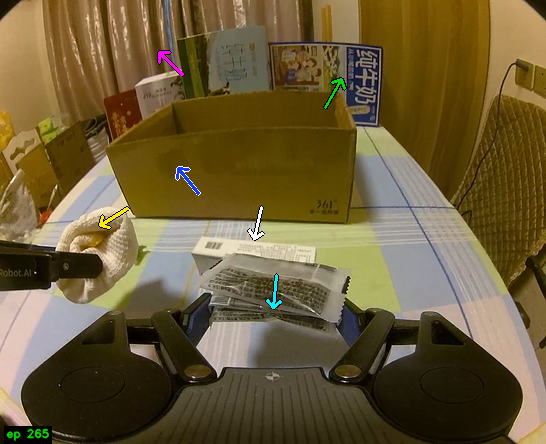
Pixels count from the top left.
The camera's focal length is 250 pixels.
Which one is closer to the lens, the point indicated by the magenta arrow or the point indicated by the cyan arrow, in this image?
The point indicated by the cyan arrow.
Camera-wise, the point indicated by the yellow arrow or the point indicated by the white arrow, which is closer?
The point indicated by the yellow arrow.
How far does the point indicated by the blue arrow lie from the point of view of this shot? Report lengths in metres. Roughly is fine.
0.30 m.
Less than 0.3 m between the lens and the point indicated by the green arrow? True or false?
False.
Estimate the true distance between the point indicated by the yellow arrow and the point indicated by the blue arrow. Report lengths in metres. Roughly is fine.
0.15 m.
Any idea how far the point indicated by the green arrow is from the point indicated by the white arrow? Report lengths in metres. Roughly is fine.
0.48 m.
